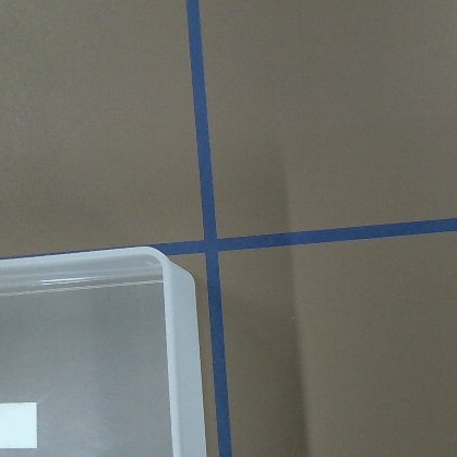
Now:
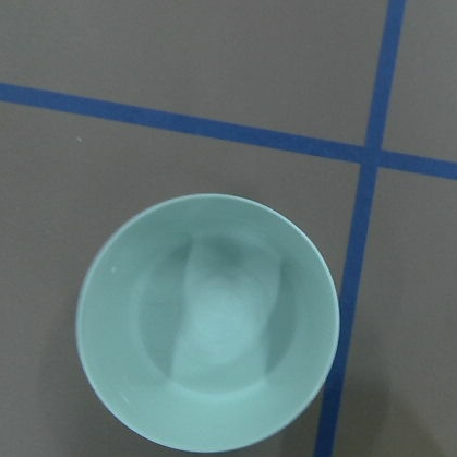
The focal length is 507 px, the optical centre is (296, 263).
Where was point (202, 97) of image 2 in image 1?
out of view
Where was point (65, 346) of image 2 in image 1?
out of view
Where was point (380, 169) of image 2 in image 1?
out of view
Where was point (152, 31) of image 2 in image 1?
out of view
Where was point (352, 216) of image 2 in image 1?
out of view
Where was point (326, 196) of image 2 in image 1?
out of view
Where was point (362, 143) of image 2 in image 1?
out of view
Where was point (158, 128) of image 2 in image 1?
out of view
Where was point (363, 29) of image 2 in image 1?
out of view
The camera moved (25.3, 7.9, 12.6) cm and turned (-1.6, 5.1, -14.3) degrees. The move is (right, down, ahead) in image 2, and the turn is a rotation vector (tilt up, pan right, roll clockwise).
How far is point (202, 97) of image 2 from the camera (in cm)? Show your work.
Match in image 1: out of view, so can't triangulate
Estimated depth ~ 28.4 cm
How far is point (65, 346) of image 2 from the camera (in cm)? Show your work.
Match in image 1: out of view, so can't triangulate
Estimated depth ~ 27.6 cm
